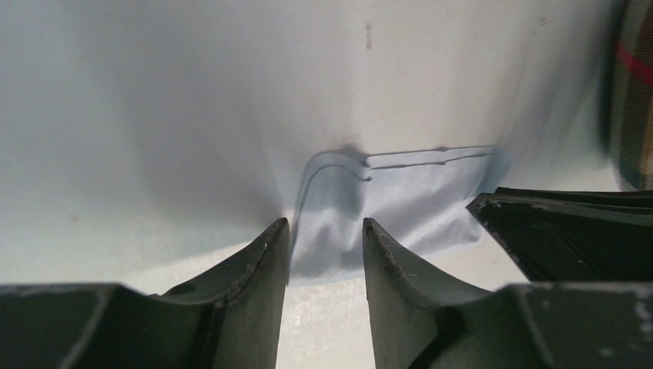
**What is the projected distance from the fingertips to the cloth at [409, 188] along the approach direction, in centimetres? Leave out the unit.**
3.0

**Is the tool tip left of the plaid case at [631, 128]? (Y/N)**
Y

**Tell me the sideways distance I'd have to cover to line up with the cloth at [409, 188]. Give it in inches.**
right by 1.8

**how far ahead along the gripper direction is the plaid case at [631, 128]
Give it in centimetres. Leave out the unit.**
6.4

